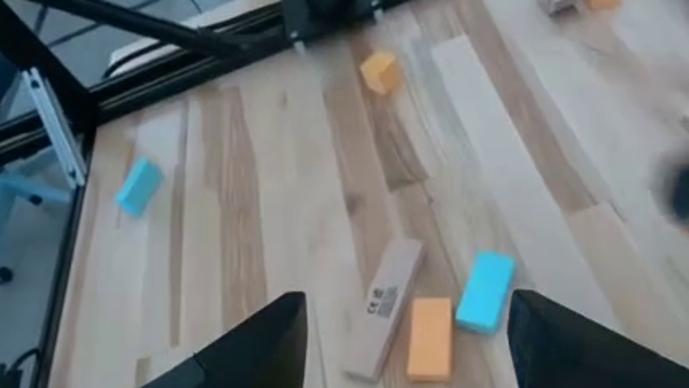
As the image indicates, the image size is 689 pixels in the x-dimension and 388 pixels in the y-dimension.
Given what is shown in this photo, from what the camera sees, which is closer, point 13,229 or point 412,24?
point 412,24

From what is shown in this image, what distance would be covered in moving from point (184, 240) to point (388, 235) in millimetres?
225

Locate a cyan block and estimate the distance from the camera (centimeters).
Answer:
[485,290], 38.9 centimeters

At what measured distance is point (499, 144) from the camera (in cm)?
49.0

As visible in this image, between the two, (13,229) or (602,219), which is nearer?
(602,219)

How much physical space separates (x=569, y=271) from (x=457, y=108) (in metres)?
0.214

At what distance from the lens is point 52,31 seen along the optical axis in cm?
332.6

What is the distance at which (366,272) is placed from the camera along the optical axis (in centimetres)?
45.3

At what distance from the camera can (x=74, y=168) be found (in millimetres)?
676

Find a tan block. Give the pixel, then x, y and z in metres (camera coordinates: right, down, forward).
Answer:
(380, 308), at (0.029, 0.092, 0.412)

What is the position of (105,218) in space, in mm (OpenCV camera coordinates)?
(-282, 29, 621)

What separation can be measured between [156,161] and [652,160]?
0.538 metres

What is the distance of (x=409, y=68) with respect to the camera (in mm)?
600

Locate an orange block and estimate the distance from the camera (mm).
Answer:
(430,340), 380 mm

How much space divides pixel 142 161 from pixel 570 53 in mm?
485

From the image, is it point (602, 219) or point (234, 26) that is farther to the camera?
point (234, 26)

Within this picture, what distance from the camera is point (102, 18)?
0.636 meters

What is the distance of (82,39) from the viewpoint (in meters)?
3.085

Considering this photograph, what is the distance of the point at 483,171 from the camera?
47.8 centimetres

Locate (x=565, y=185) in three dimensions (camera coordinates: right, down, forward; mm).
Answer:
(189, -7, 439)
